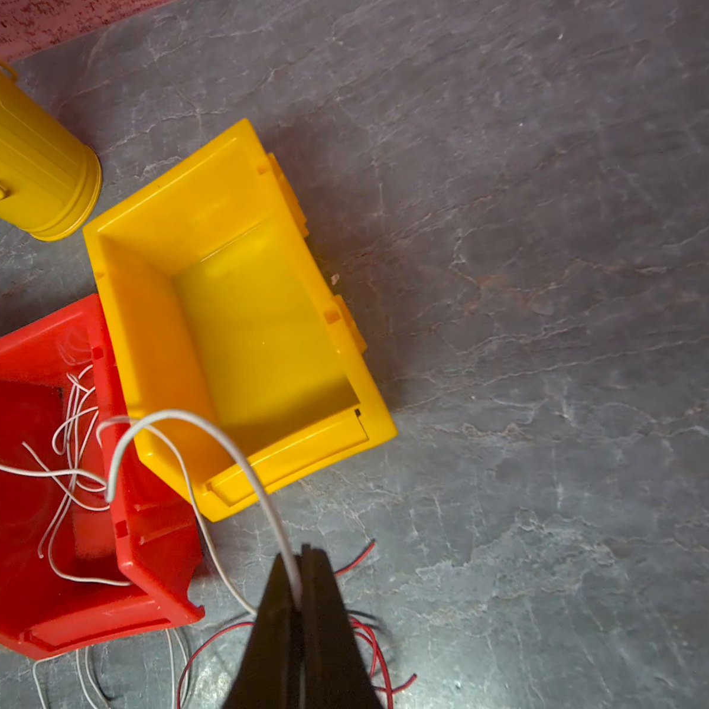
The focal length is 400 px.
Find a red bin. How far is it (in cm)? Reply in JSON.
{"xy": [41, 614], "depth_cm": 24.9}
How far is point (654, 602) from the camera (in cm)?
19.4
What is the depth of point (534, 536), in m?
0.213
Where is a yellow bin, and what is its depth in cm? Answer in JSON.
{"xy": [234, 335], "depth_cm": 28.5}
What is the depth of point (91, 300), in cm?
23.2
